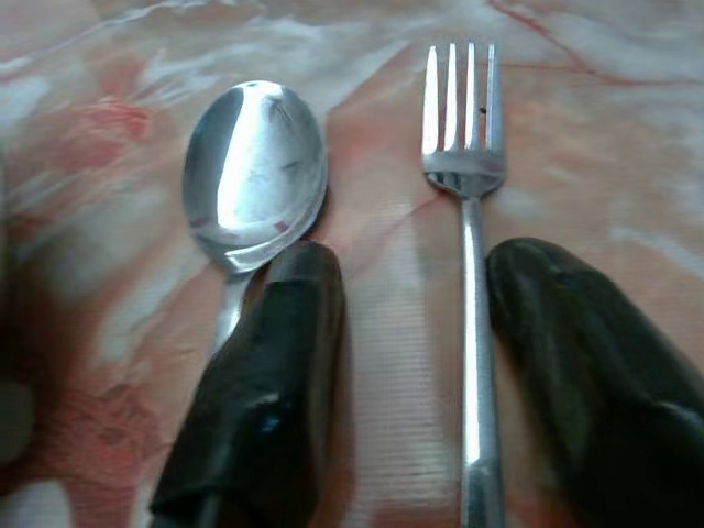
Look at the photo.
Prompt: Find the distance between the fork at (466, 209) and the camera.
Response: 113 millimetres, roughly.

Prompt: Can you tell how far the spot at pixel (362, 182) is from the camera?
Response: Maybe 130 millimetres.

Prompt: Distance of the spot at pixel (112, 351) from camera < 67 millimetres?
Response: no

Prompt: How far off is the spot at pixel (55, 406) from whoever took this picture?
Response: Somewhere near 95 millimetres.

